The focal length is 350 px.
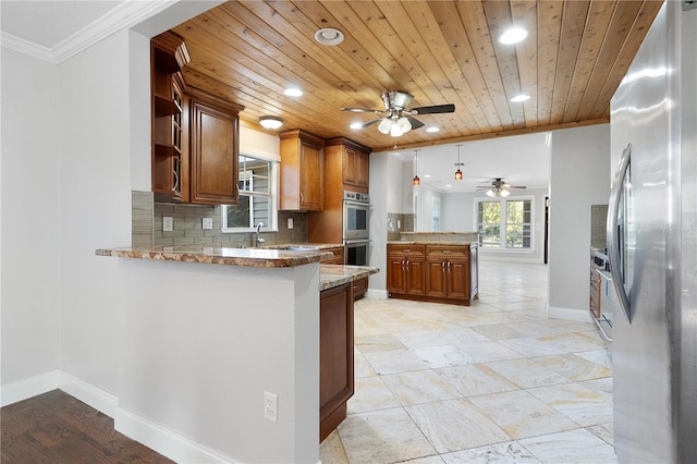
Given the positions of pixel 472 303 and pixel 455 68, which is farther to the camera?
pixel 472 303

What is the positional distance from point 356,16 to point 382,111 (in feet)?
4.14

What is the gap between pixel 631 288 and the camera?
1.28 meters

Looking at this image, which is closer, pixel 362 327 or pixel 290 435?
pixel 290 435

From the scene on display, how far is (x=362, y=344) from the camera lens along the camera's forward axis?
342 cm

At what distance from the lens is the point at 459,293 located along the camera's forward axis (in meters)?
5.04

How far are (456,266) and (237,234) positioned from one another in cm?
308

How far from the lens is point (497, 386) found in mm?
2551

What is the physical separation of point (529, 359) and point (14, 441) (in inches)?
142

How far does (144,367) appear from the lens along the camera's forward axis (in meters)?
1.92

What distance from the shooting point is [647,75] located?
1.16 meters

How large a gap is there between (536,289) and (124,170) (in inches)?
263

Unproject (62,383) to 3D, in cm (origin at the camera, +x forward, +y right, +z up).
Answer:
(245, -203, -108)

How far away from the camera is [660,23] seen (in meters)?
1.06

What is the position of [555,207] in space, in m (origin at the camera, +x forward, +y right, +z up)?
(4.42, 2.65, 0.31)

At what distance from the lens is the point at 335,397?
1959 millimetres

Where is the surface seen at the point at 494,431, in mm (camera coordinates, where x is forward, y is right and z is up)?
(1984, 841, -1147)

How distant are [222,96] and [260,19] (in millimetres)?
1429

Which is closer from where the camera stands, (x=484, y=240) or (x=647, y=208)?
(x=647, y=208)

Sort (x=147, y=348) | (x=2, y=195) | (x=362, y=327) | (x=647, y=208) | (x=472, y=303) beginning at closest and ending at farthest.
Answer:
(x=647, y=208), (x=147, y=348), (x=2, y=195), (x=362, y=327), (x=472, y=303)

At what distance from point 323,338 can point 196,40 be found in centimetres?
214

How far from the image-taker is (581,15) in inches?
83.0

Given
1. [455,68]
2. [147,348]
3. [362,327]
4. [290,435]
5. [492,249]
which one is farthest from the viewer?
[492,249]
